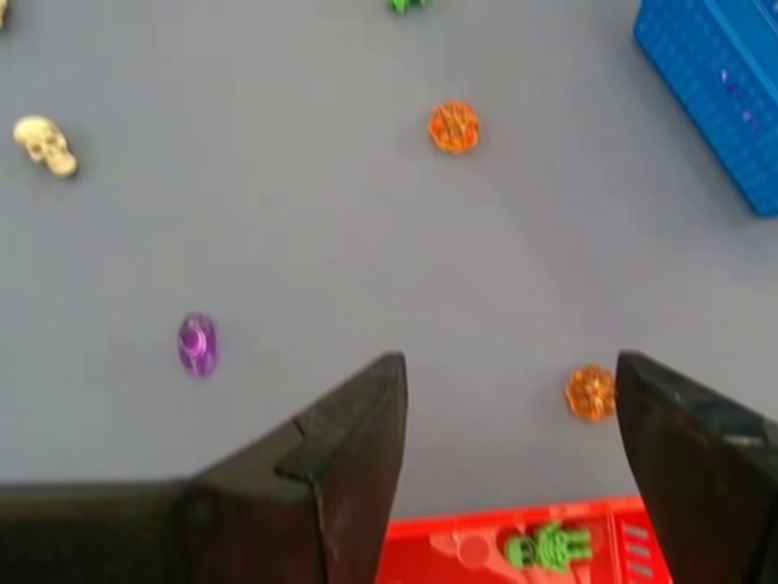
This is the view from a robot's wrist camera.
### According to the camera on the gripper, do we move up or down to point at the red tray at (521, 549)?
down

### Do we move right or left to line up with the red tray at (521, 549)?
right

